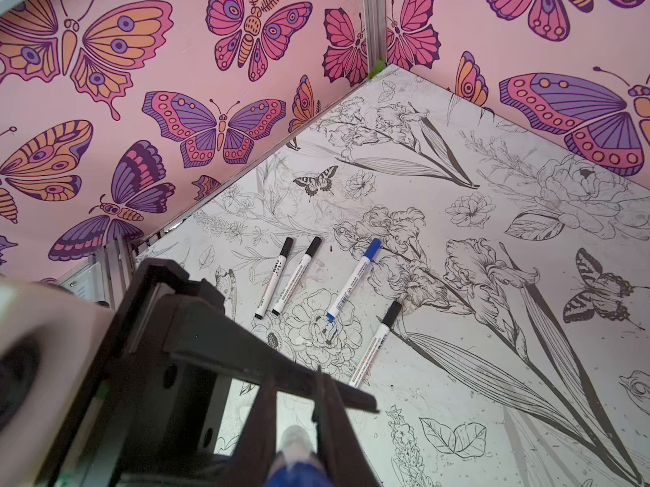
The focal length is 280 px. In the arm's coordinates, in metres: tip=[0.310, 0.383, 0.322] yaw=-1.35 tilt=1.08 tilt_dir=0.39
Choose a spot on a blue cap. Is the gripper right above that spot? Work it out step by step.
Blue cap: pixel (373, 249)
Going straight down, the gripper lands at: (294, 393)
Gap right in the image ≈ 0.043 m
Gap up in the image ≈ 0.208 m
Image right, in the arm's axes = (cos(yaw), sin(yaw)) = (cos(-1.35), sin(-1.35)) = (0.219, -0.976)
Image up, in the arm's axes = (-sin(yaw), cos(yaw)) = (0.976, 0.219)
Move = gap right × image right + gap up × image up = 0.043 × (0.219, -0.976) + 0.208 × (0.976, 0.219) = (0.212, 0.004) m
New position = tip + move = (0.310, 0.383) + (0.212, 0.004) = (0.522, 0.387) m
Length of the move = √(0.212² + 0.004²) = 0.212 m
Lined up (within 0.02 m)? 0.212 ≥ 0.02, so no
